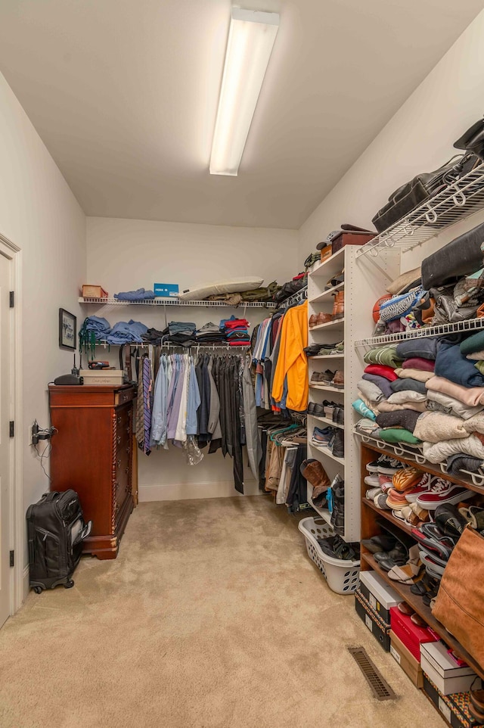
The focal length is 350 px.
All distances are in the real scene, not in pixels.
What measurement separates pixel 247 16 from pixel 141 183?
167 cm

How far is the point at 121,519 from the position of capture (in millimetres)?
2752

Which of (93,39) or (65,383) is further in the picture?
(65,383)

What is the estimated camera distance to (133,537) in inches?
110

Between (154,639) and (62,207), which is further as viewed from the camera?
(62,207)

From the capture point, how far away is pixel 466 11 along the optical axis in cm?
151

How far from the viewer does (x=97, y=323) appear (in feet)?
10.9

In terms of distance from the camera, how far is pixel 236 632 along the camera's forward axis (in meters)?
1.75

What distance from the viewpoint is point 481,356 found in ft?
3.66

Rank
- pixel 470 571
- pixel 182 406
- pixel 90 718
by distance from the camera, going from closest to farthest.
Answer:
pixel 470 571, pixel 90 718, pixel 182 406

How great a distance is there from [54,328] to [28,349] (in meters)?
0.53

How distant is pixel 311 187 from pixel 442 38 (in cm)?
139

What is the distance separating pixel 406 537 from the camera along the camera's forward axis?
1.78m

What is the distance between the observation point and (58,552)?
6.88 ft

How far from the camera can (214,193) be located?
3.08 m

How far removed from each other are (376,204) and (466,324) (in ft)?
4.63

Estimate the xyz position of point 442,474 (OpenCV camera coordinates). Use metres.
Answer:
(0.73, 0.40, 1.28)

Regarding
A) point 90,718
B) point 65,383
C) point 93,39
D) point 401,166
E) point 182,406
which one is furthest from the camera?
point 182,406

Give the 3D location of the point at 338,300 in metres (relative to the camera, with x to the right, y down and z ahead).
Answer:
(0.58, -0.39, 2.14)

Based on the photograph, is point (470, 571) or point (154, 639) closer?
point (470, 571)

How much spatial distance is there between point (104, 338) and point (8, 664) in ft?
7.80

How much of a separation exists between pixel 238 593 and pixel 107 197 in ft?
10.7

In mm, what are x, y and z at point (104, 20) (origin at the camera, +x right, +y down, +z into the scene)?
(-614, -1537, 1580)
